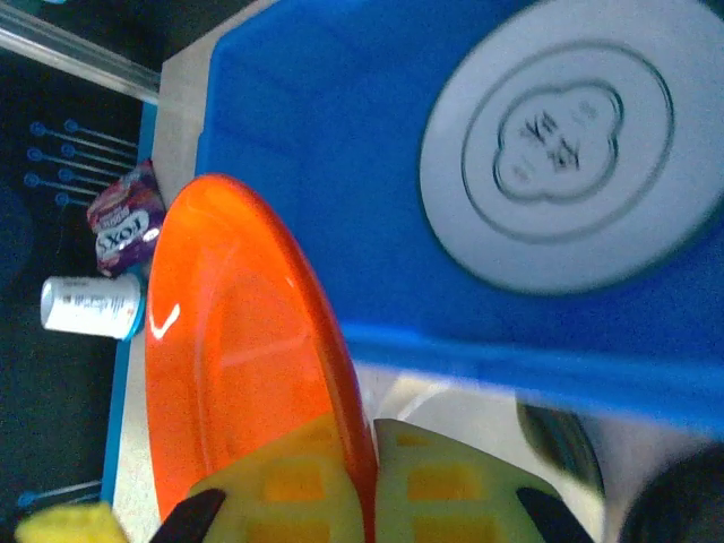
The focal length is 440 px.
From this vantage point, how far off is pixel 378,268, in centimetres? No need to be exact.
approximately 34 cm

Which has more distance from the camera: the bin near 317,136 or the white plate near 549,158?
the bin

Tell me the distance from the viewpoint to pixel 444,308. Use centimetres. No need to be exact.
approximately 30 cm

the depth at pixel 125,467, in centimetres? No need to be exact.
approximately 62 cm

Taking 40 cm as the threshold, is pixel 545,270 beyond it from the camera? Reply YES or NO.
NO

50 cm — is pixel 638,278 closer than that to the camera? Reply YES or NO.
YES

